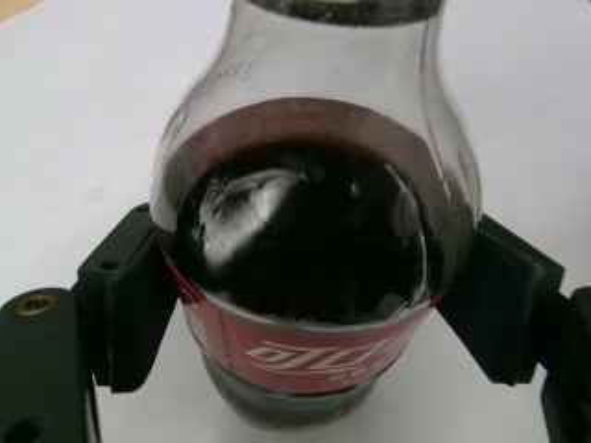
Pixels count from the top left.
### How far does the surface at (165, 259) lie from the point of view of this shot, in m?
It's 0.090 m away.

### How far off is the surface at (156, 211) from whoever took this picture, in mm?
Roughly 82 mm.

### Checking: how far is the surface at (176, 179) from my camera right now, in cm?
Looks like 7.7 cm.

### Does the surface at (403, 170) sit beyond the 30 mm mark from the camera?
yes

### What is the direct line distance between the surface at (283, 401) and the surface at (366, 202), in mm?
60 mm or so.

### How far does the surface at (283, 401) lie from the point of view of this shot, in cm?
Somewhere near 10.1 cm.

